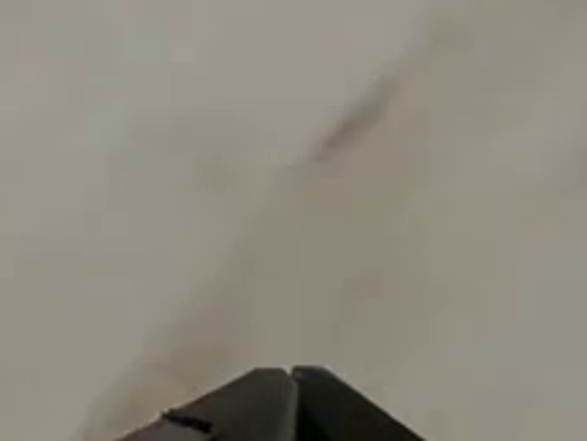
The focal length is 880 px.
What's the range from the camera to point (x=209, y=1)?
approx. 19.6 centimetres
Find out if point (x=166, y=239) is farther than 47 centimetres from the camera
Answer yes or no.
no
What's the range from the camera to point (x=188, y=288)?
approx. 19.9 centimetres
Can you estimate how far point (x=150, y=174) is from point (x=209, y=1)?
approx. 4.1 centimetres
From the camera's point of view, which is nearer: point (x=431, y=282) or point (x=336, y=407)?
point (x=336, y=407)
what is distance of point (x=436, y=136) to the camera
approx. 20.5 centimetres
